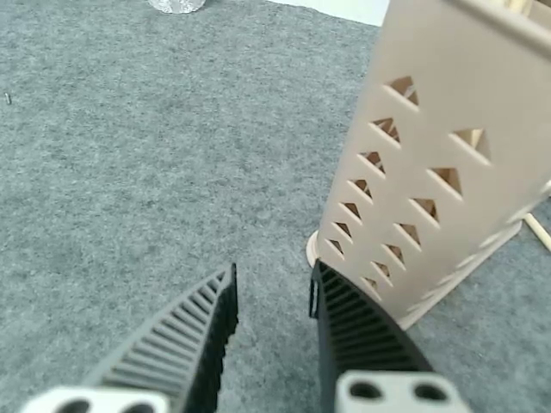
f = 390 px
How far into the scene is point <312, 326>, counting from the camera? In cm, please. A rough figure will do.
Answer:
18 centimeters
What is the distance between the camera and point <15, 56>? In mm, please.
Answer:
257 millimeters
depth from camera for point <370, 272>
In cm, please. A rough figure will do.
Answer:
16 centimeters
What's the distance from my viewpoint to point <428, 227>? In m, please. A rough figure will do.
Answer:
0.12 meters
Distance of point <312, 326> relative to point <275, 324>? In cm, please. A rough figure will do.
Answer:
2 centimeters
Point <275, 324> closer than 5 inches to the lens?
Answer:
no
